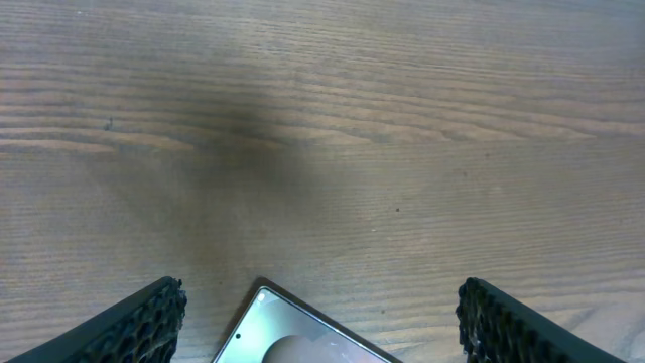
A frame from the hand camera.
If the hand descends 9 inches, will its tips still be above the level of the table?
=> No
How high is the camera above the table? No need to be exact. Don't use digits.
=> Eleven inches
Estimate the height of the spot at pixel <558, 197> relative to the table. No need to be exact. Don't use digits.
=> Zero inches
